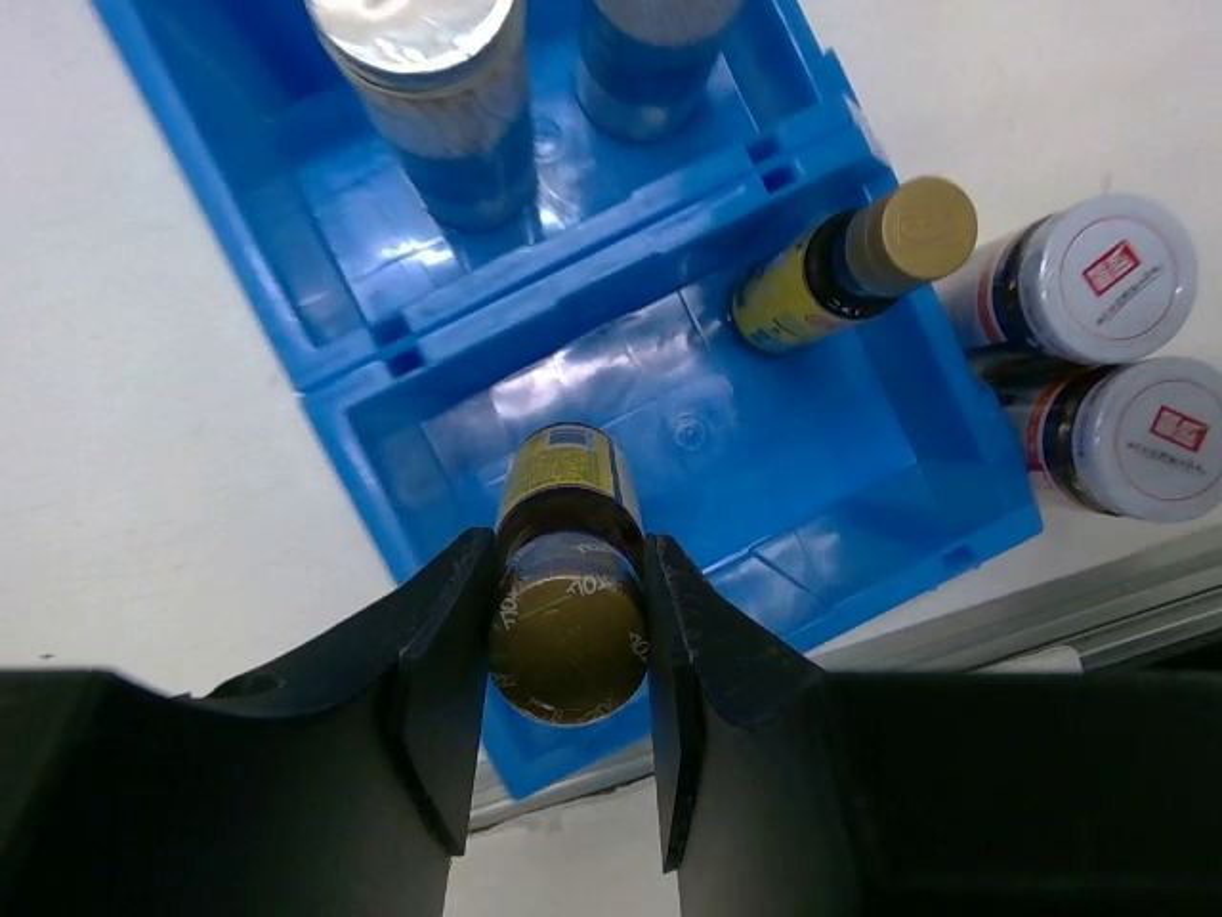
Operator: Any idea how far the cylinder at (x=652, y=52) is from the blue bin at (x=346, y=266)?
Robot: ~16.7 centimetres
Operator: What's the camera depth reading for the jar lid at (x=1110, y=268)?
Robot: ~26.8 centimetres
Operator: What is the distance between the camera and the cylinder at (x=652, y=52)?
Robot: ~26.0 centimetres
